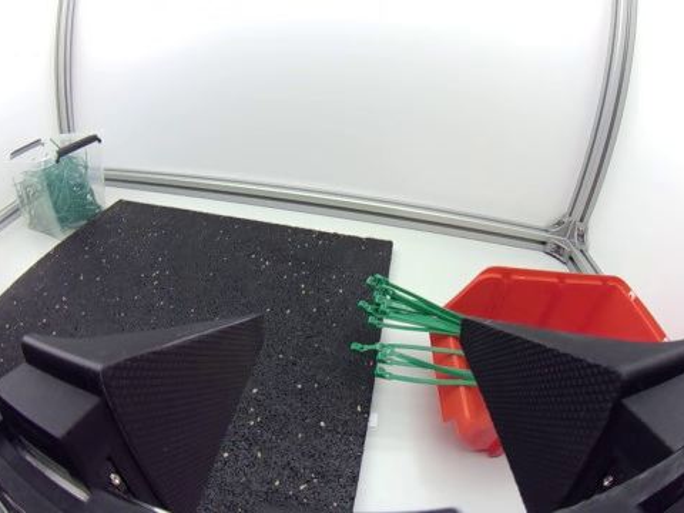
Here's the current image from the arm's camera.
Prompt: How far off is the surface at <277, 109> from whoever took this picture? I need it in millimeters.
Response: approx. 572 millimetres

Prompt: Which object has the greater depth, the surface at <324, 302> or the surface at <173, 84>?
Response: the surface at <173, 84>

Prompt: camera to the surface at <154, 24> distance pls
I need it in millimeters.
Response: approx. 498 millimetres

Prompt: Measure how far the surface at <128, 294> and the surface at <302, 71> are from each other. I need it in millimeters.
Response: approx. 471 millimetres

